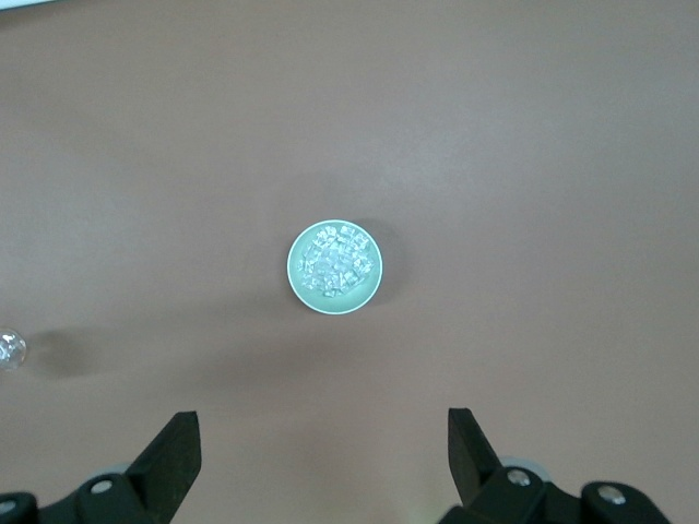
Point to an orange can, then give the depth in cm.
No orange can in view, so I can't say.
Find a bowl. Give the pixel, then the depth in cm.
(x=301, y=287), 61.7 cm
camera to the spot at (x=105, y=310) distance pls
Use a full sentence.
Looking through the camera, the spot at (x=105, y=310) is about 66.6 cm away.
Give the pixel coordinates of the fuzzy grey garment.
I don't see the fuzzy grey garment anywhere in the frame.
